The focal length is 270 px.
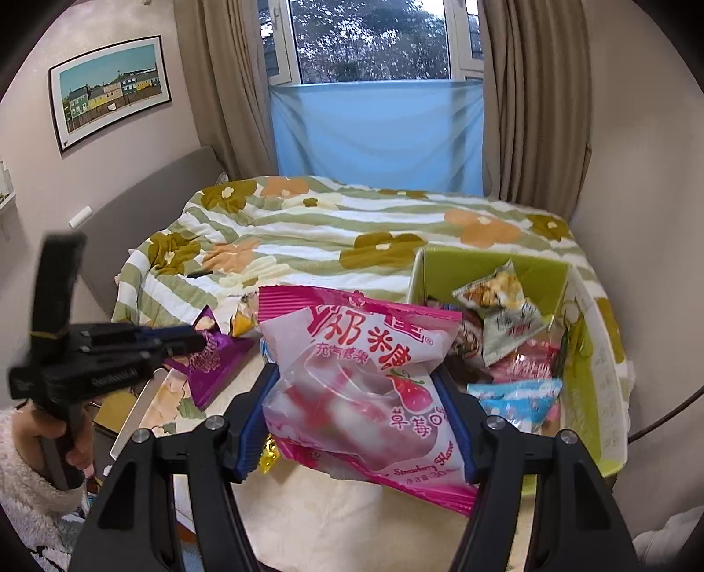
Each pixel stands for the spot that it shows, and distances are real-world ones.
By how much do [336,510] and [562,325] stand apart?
41.1 centimetres

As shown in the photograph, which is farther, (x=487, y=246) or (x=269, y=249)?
(x=269, y=249)

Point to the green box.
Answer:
[590, 352]

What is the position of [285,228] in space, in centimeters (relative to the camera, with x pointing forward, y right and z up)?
(107.2, -28.4, 30.2)

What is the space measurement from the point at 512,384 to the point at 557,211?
4.511 feet

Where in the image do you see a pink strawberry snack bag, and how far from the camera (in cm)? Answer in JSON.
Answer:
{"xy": [361, 379], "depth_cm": 8.5}

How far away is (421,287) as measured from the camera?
0.37m

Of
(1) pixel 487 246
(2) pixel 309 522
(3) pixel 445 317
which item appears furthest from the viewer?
(1) pixel 487 246

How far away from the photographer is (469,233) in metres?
0.90

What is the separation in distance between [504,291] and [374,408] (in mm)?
284

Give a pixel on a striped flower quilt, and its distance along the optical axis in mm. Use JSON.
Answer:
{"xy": [352, 220], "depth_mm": 1047}

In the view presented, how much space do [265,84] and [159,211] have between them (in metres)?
0.93

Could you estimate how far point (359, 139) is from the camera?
136.7cm

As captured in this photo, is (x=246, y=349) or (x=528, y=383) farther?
(x=246, y=349)

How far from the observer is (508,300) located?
11.27 inches

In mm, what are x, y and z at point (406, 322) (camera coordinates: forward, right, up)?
(106, 21, -8)

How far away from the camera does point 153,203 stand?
1041mm

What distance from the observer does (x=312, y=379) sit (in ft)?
0.27

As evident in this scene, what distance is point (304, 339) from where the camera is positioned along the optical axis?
0.10 m

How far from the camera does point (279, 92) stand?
48.30 inches
